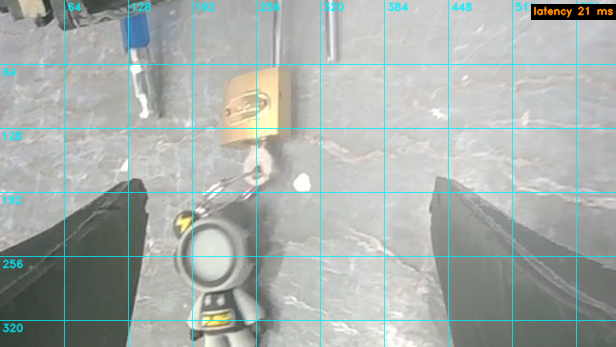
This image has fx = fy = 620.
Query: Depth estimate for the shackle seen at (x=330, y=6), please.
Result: Approx. 9.1 inches
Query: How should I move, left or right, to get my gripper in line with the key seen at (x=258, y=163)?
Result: Left
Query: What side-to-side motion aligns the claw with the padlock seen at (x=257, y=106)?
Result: 0.5 inches to the left
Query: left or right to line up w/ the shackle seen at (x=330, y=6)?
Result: Right
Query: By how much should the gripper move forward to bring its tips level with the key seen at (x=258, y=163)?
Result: Approx. 1.9 inches
